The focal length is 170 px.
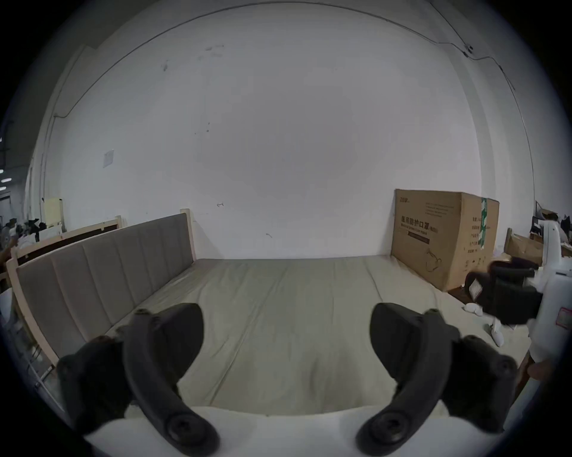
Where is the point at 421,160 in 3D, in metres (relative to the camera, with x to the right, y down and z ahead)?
(1.051, -0.536, 0.980)

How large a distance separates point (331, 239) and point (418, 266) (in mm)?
607

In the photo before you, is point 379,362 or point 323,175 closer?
point 379,362

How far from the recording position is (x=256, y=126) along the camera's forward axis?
0.986 m

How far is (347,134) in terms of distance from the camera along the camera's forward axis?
3.220 feet

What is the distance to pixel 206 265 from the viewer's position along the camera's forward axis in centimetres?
104.6

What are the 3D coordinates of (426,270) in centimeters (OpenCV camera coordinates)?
(79.9, 23.5, 73.7)

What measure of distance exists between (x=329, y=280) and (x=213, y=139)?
1.170 metres

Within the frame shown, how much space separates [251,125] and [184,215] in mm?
769

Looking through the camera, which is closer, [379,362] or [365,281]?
[379,362]

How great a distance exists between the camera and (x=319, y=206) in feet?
3.598

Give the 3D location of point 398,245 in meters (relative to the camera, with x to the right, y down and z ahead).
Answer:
(0.811, 0.114, 1.054)

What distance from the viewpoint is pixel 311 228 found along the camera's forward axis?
1.127 m

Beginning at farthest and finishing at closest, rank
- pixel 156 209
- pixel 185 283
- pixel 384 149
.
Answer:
1. pixel 156 209
2. pixel 384 149
3. pixel 185 283

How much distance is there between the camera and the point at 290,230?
44.64 inches

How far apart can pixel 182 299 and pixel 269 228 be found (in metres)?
0.693

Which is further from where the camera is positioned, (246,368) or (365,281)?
(365,281)

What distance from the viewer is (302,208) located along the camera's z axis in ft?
3.614

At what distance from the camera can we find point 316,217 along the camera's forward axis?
3.649 ft

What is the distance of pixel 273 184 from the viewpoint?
107.2cm

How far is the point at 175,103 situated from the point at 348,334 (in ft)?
5.920

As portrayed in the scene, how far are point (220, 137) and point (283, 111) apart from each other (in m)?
0.464

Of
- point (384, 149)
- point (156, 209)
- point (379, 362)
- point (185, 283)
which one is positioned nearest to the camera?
point (379, 362)
